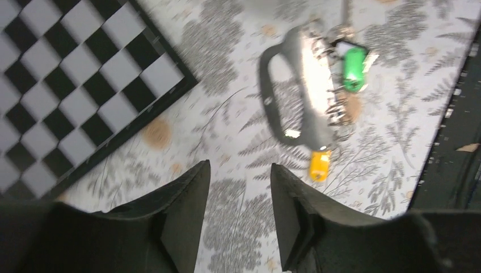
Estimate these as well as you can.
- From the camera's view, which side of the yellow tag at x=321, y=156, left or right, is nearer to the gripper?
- Left.
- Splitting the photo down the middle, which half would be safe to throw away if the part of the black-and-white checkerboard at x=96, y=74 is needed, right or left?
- Right.
